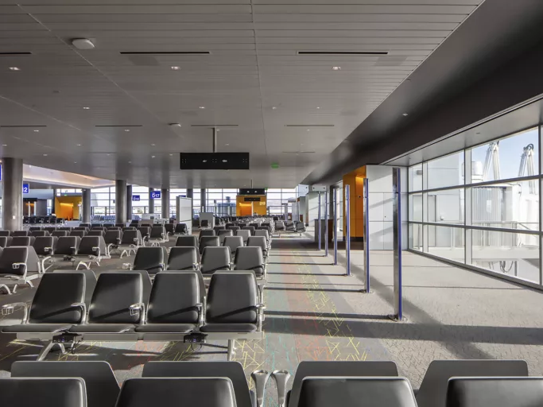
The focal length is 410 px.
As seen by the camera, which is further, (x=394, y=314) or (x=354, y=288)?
(x=354, y=288)

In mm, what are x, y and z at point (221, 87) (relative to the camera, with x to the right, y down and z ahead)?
(-776, -1795, 6400)

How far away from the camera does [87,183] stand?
34388mm

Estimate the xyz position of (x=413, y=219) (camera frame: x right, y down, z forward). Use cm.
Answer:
(524, 57, 1523)

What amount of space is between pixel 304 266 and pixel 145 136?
5.38m

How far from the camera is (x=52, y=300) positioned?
3997 millimetres

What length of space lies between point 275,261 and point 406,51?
26.0ft

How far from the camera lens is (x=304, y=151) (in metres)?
13.5

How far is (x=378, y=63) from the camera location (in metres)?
5.36

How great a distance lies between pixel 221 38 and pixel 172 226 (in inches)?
654

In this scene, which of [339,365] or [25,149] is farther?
[25,149]

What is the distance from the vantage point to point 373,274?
9.66m

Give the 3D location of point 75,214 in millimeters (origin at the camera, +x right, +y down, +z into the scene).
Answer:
(-19987, 1097, 42264)

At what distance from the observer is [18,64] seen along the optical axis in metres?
5.28

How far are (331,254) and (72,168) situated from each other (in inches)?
500

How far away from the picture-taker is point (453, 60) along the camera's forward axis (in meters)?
6.48

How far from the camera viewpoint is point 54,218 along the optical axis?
106ft

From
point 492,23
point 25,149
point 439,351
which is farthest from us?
point 25,149

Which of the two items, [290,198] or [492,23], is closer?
[492,23]

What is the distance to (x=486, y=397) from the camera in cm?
155

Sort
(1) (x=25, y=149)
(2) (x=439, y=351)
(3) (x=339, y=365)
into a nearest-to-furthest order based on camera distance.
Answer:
(3) (x=339, y=365) < (2) (x=439, y=351) < (1) (x=25, y=149)

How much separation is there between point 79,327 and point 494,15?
569 cm

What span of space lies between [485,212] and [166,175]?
51.3ft
